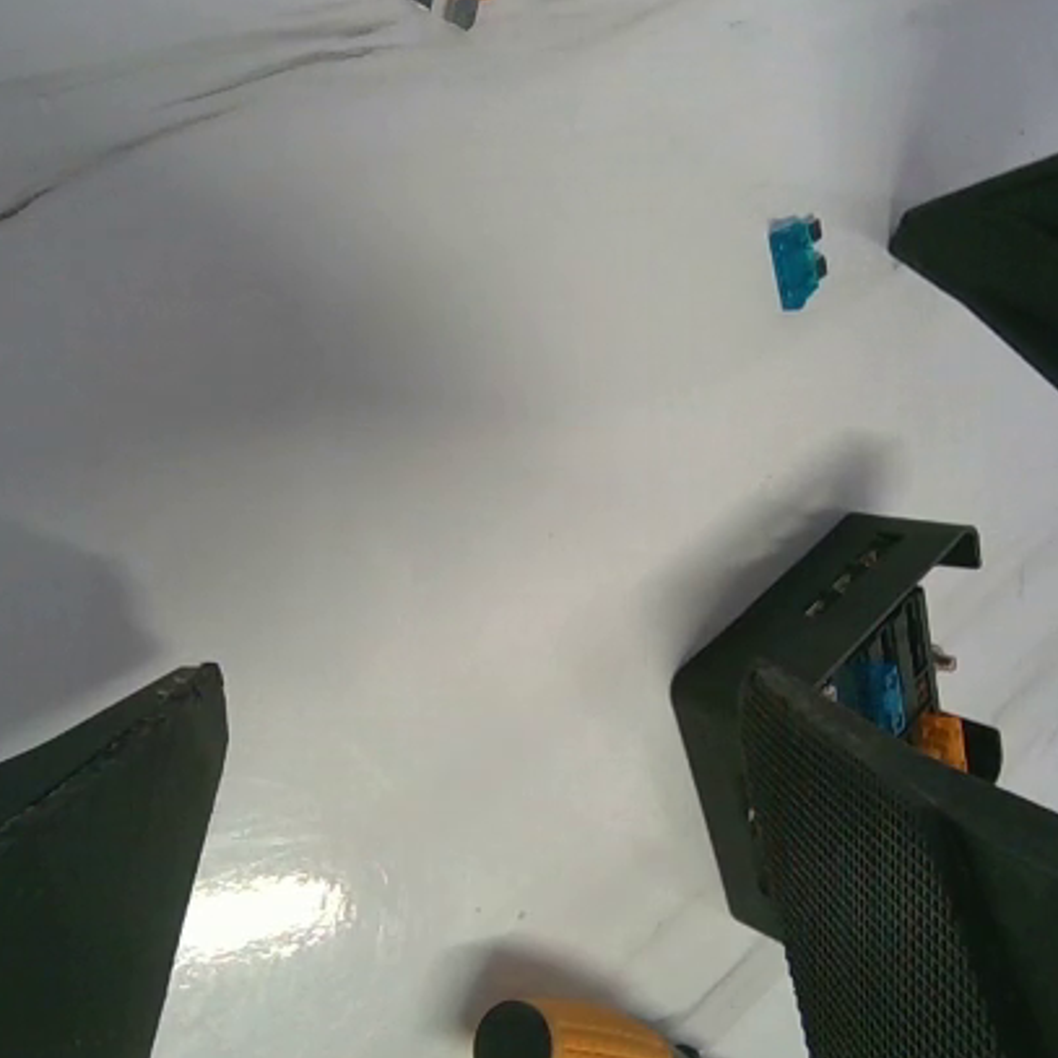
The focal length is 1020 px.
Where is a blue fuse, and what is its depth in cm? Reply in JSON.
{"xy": [801, 266], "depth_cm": 24.3}
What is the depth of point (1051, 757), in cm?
40.4
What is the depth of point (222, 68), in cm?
15.1
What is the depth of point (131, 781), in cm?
11.3
